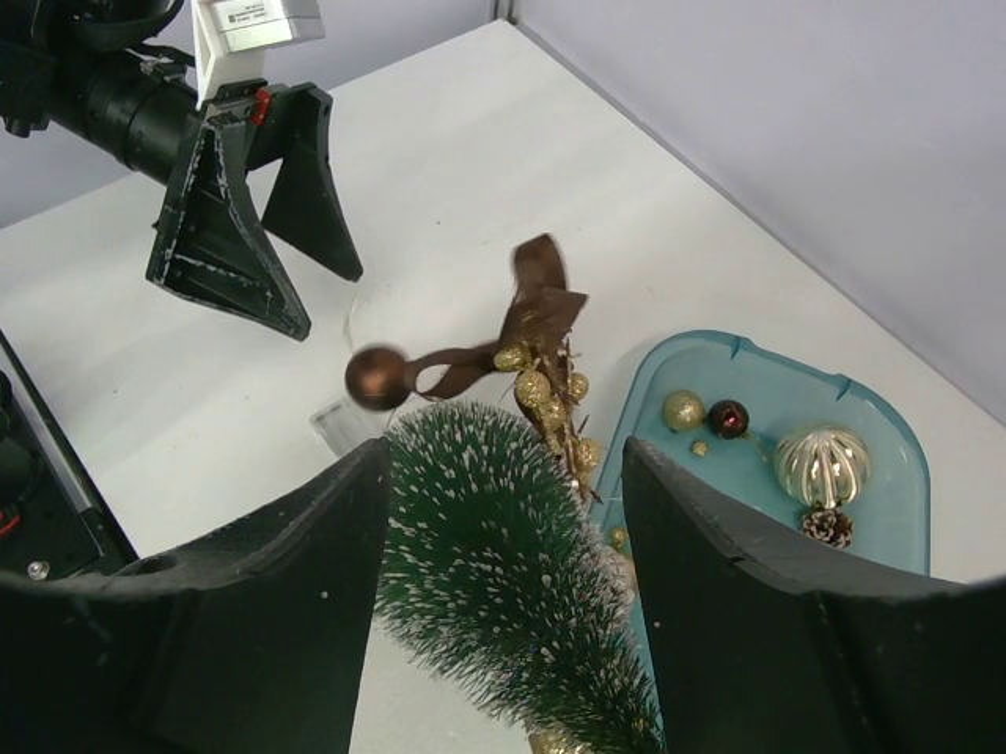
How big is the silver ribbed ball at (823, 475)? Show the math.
True size ≈ 6.9 cm
Edge pixels: (823, 426), (823, 508)
Size in pixels = 508 - 426 = 82 px
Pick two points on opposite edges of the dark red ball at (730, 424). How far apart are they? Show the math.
True size ≈ 3.4 cm
Edge pixels: (720, 403), (737, 437)
Size in pixels = √((737 - 720)² + (437 - 403)²) = 38 px
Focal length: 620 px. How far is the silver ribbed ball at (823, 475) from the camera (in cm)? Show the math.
Depth = focal length × true size / size in pixels = 620 × 6.9 / 82 = 52.2 cm
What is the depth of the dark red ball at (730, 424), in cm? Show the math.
Depth = focal length × true size / size in pixels = 620 × 3.4 / 38 = 55.5 cm
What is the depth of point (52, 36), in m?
0.31
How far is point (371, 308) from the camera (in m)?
0.60
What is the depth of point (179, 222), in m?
0.31
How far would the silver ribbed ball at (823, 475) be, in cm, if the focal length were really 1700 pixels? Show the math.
Depth = focal length × true size / size in pixels = 1700 × 6.9 / 82 = 143.0 cm
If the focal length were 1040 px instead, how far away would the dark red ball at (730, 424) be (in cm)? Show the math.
Depth = focal length × true size / size in pixels = 1040 × 3.4 / 38 = 93.1 cm
